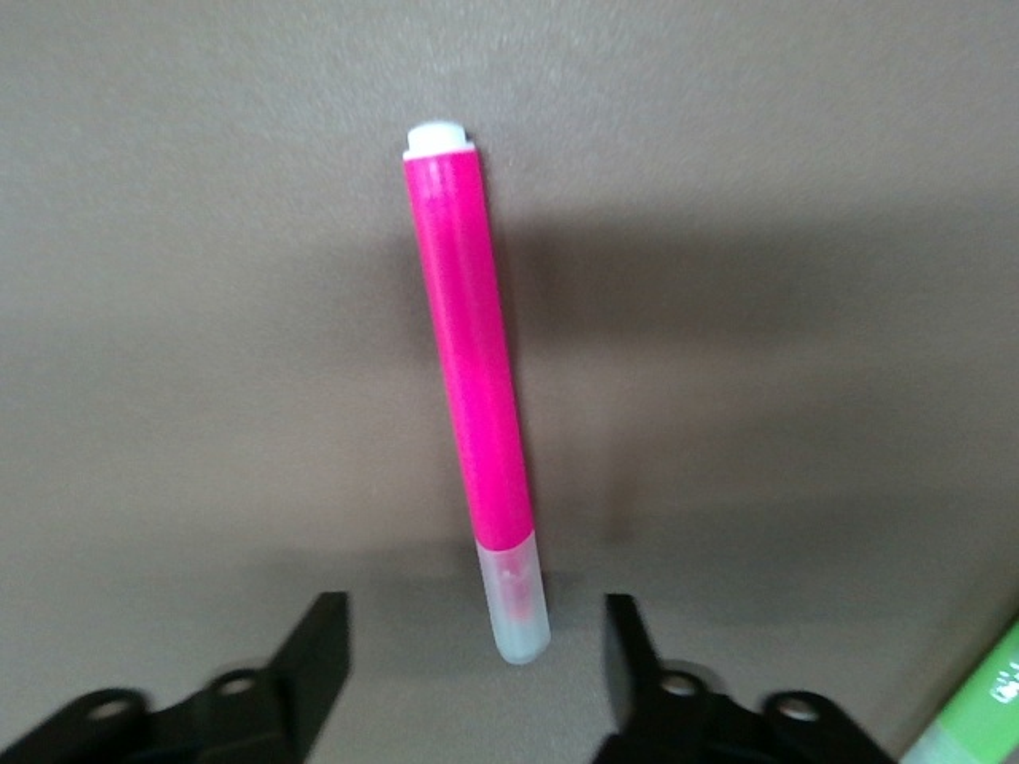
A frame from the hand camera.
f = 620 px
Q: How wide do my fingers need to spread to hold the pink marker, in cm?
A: 1.5 centimeters or so.
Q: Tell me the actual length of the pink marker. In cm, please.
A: I'd put the pink marker at 13.5 centimeters.
